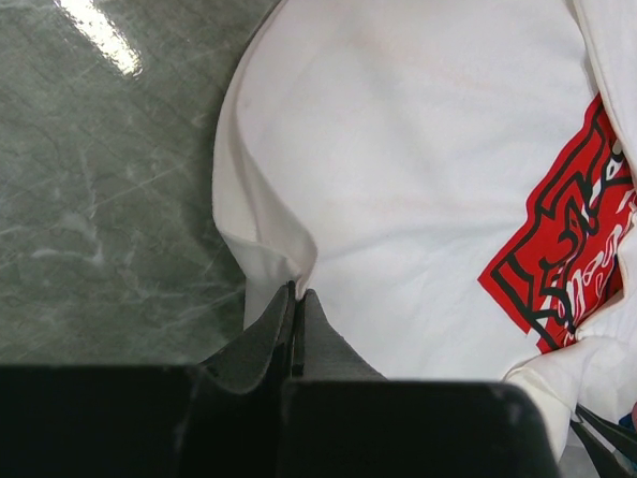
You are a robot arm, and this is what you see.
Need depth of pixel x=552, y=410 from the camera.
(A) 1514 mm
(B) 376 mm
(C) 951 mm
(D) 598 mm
B
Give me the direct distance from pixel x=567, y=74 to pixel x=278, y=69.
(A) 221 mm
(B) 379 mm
A
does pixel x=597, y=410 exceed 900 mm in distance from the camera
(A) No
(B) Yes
A
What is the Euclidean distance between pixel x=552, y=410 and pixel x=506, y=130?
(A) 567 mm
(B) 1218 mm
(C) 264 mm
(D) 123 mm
C
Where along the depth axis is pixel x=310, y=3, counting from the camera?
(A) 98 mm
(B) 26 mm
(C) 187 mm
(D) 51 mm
C
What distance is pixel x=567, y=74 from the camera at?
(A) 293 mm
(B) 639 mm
A
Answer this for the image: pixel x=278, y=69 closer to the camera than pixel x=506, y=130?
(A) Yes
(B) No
A
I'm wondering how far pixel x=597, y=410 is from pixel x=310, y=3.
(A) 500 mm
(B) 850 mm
A
